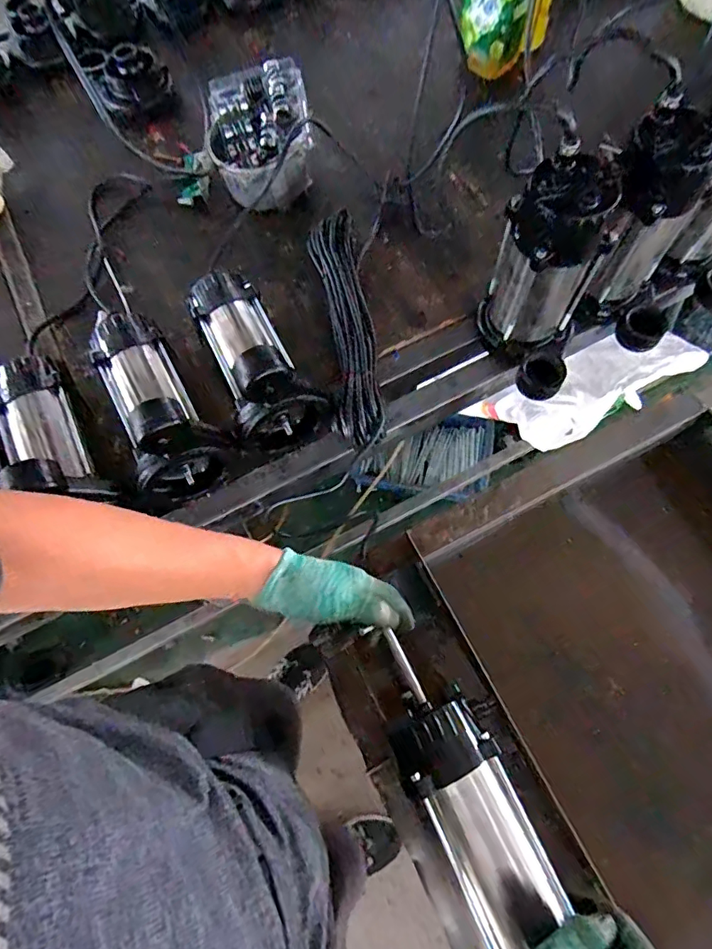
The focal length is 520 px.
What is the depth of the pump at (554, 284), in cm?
58.9
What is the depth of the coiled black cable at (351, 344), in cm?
68.9
